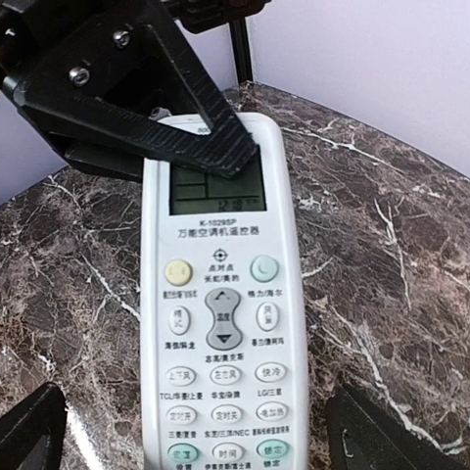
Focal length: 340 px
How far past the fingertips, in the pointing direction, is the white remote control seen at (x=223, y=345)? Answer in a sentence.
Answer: The white remote control seen at (x=223, y=345) lies ahead of the gripper tips, along the gripper axis, by 0.5 centimeters.
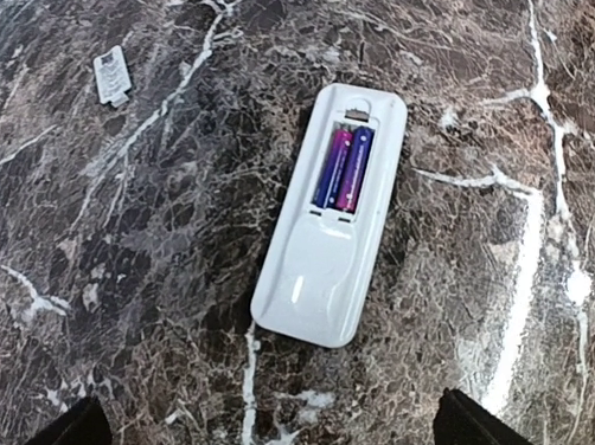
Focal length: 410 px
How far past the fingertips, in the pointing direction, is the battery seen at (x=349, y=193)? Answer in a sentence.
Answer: The battery seen at (x=349, y=193) lies ahead of the gripper tips, along the gripper axis, by 10.9 centimeters.
